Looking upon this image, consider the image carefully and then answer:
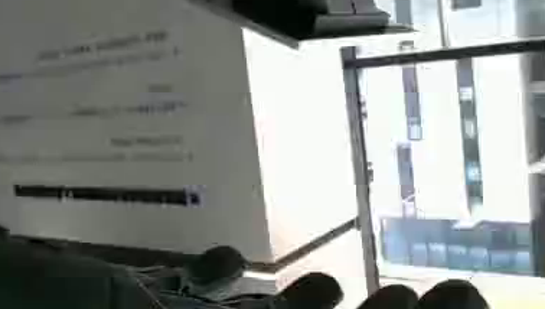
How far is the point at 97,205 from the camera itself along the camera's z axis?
3937mm

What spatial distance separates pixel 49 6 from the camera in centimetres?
403.8

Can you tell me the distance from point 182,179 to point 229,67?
69.6 centimetres

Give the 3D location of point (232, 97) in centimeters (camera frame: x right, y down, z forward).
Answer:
(-19.7, -29.2, 321.0)

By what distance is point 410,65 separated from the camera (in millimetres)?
3638

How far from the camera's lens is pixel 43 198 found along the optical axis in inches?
168.54

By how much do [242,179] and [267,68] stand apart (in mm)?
584

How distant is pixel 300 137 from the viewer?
338.0 cm

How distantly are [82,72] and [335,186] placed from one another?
5.582 feet

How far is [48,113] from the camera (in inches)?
163.82

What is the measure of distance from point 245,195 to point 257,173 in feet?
0.449

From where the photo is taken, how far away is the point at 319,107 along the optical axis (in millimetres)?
3517

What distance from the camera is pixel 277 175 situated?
3.211 m

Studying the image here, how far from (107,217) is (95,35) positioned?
1.100 metres

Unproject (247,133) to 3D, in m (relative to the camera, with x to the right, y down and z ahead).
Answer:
(-0.122, -0.106, 3.169)

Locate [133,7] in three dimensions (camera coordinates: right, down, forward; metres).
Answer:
(-0.783, -0.831, 3.578)

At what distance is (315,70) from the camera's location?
3.512 meters

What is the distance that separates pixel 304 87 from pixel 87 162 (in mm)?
1484
